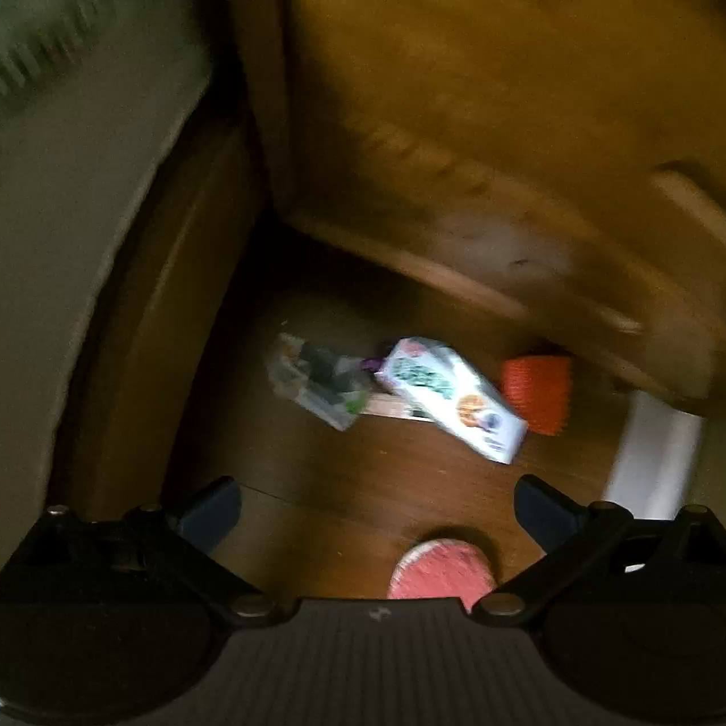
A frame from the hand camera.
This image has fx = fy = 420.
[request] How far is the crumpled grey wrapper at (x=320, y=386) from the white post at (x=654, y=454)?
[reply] About 43.5cm.
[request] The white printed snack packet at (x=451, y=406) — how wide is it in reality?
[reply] Somewhere near 7.0cm.
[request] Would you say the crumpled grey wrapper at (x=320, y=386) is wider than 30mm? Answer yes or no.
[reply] yes
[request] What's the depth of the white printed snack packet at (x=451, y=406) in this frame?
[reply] Approximately 43.5cm.
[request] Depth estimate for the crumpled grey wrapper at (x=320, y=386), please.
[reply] 43.9cm or so.
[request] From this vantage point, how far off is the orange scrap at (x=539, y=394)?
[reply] Depth: 48.1cm.
